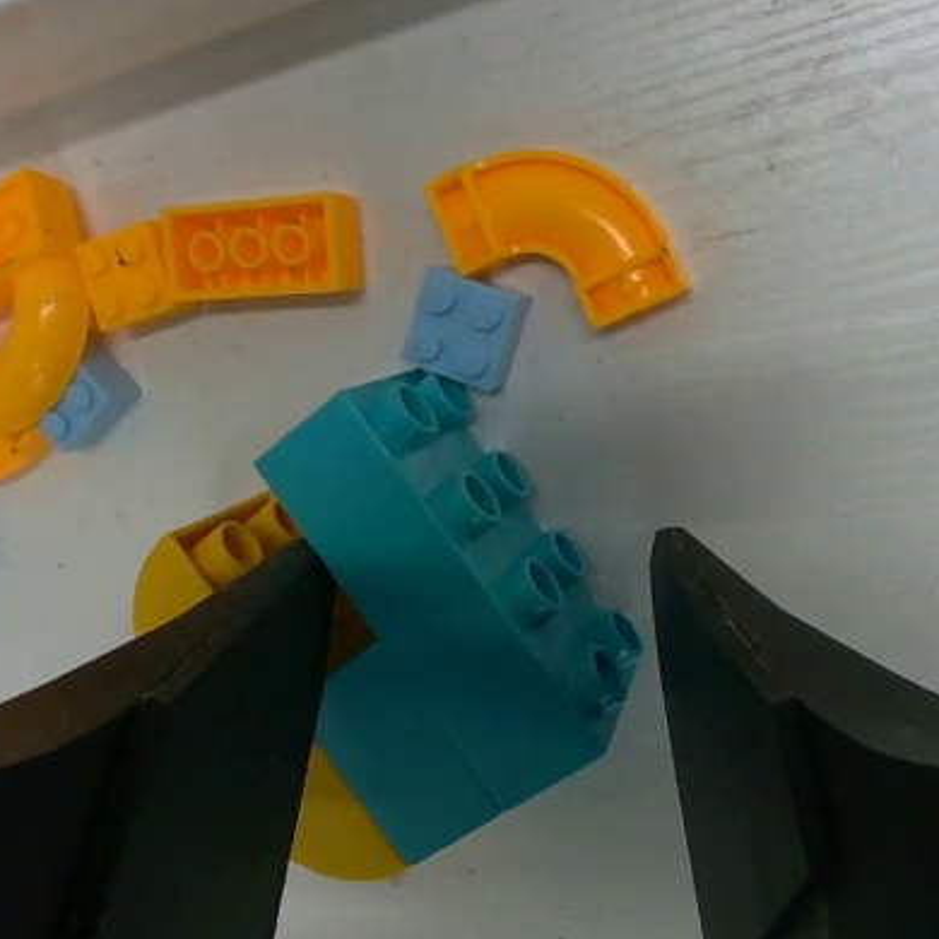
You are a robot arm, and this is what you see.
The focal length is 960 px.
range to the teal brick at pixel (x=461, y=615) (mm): 133
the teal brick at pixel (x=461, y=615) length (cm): 6.2
